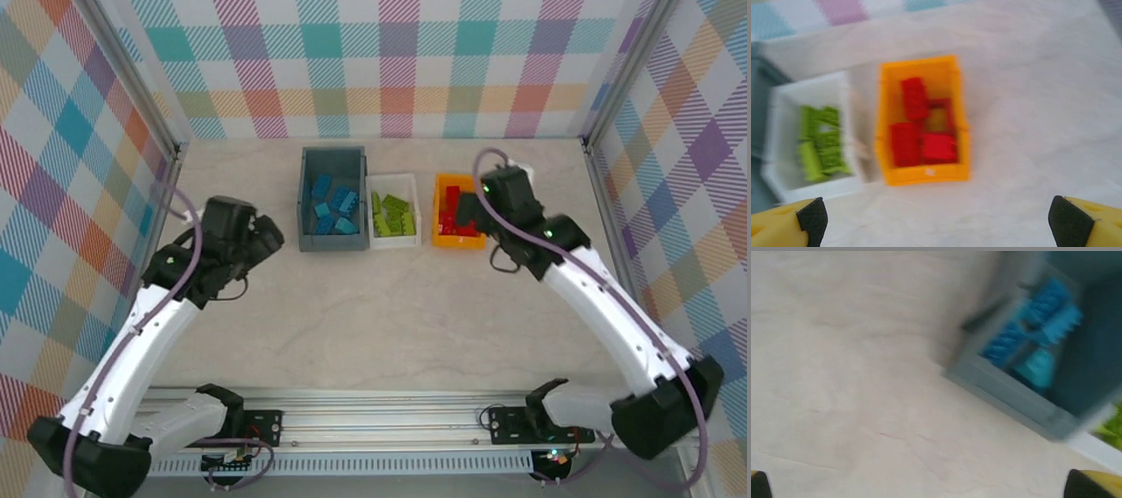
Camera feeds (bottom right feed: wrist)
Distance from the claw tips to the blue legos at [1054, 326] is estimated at 33.8 cm.
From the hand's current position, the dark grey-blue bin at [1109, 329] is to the right.
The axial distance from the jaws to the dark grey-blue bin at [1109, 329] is 26.3 cm.
